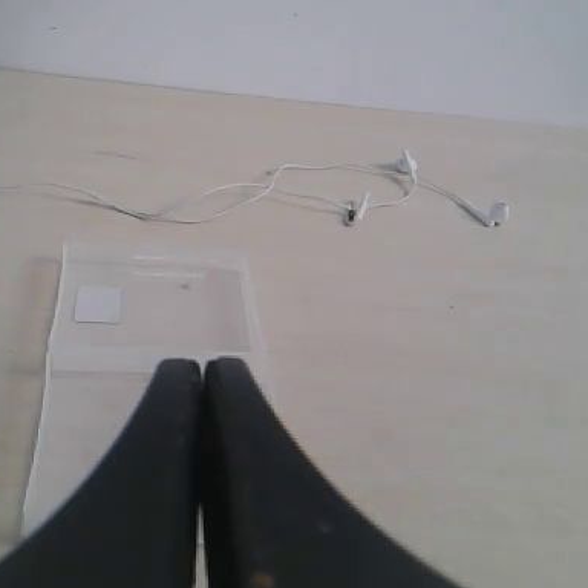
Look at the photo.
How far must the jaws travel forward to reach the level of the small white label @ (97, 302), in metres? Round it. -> 0.28
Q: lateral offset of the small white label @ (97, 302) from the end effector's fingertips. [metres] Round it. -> 0.06 left
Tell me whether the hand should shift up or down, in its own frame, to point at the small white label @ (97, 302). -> down
